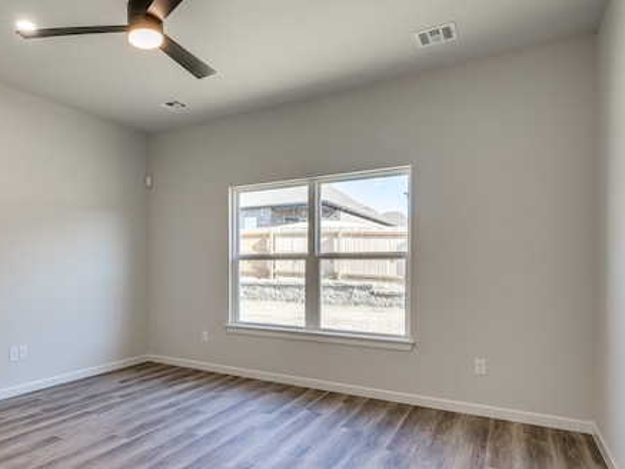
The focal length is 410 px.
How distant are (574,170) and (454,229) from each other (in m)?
0.89

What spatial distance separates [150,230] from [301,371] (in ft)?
8.66

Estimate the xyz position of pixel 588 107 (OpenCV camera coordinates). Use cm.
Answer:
(195, -88, 334)

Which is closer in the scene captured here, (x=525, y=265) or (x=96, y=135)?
(x=525, y=265)

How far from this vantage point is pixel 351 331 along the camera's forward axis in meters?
3.99

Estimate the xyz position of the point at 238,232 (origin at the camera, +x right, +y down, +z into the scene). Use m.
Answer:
(-0.89, -0.01, 4.71)

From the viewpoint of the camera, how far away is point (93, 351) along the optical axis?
4.22m

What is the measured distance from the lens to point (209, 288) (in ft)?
15.3

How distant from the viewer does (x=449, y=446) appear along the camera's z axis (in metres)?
2.78

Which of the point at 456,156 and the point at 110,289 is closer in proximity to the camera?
the point at 456,156

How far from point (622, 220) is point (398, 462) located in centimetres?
189

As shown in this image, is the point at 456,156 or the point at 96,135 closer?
the point at 456,156

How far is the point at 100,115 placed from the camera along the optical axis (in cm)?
448

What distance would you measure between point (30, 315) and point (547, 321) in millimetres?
4507

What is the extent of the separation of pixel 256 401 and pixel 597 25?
383 cm

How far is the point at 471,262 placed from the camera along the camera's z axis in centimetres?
354

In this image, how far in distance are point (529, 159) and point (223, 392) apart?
10.7ft

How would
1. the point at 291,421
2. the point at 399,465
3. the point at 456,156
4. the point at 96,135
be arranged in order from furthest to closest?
the point at 96,135
the point at 456,156
the point at 291,421
the point at 399,465

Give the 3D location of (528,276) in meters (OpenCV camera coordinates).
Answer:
(1.63, 0.35, 3.37)

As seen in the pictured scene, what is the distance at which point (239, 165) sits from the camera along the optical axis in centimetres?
462

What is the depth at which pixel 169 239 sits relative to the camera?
4.97 m

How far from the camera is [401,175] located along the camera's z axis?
393 centimetres

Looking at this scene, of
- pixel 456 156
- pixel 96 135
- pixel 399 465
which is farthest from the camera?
pixel 96 135
